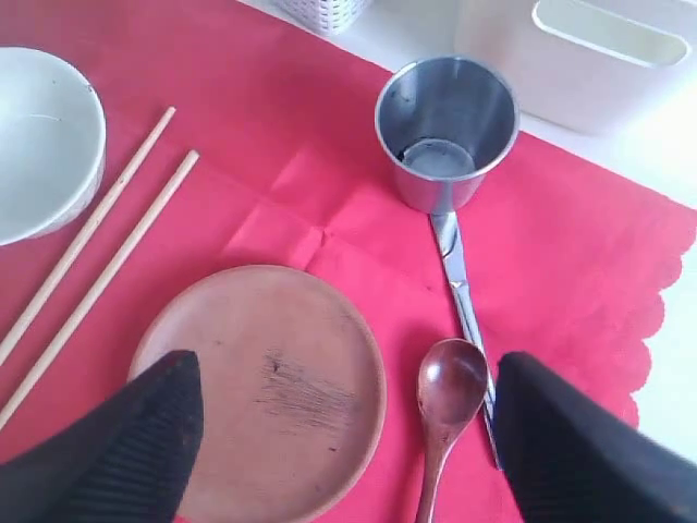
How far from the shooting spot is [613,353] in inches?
13.16

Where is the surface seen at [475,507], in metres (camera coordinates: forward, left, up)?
(0.310, -0.074, -0.153)

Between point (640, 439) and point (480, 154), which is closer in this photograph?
point (640, 439)

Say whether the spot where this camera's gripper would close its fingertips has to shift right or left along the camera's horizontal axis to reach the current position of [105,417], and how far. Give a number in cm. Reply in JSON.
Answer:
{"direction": "left", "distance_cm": 4.0}

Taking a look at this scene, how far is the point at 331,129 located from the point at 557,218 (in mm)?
164

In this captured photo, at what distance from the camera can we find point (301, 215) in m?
0.359

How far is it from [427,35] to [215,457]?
32.3 centimetres

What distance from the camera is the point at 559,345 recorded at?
0.335 m

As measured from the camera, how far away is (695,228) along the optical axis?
1.160 ft

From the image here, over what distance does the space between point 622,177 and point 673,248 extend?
0.056 meters

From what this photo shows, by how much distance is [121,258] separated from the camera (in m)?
0.345

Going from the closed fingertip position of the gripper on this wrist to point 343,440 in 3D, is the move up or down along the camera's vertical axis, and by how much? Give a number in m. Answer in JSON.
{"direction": "down", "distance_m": 0.083}

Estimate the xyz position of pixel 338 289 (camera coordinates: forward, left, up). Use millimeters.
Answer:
(345, 5, -32)

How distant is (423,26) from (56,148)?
27.4 centimetres

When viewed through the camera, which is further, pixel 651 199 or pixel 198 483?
pixel 651 199

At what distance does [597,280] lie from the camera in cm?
34.5

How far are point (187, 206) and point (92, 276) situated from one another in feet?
0.242

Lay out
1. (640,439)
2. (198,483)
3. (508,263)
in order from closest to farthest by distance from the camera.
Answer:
(640,439) < (198,483) < (508,263)

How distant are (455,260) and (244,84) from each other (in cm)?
19.4

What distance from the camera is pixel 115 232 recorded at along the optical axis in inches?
13.91

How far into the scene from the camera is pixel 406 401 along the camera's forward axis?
0.326 meters

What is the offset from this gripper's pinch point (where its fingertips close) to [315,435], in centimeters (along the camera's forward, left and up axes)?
(19.3, 1.9, -8.0)

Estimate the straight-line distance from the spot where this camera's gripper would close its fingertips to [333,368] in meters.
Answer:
0.209

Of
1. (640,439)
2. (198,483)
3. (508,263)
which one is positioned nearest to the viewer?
(640,439)

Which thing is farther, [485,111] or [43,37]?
[43,37]

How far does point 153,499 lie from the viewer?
3.67 inches

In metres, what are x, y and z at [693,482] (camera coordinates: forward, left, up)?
(0.071, -0.046, -0.032)
